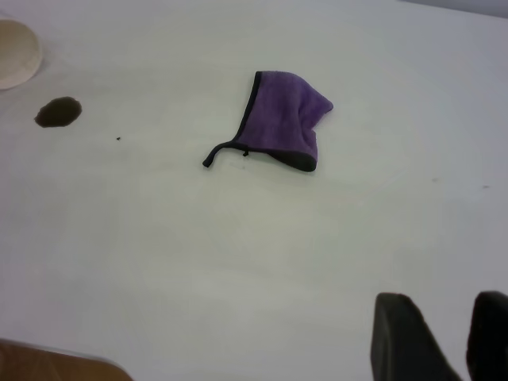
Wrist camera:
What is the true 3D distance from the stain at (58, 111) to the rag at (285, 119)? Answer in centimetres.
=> Somewhere around 27.1 cm.
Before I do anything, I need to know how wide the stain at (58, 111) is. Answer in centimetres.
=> Probably around 5.2 cm.
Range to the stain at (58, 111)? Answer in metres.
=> About 0.582 m from the camera.
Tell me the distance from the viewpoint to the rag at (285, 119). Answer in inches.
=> Estimated at 22.4 in.
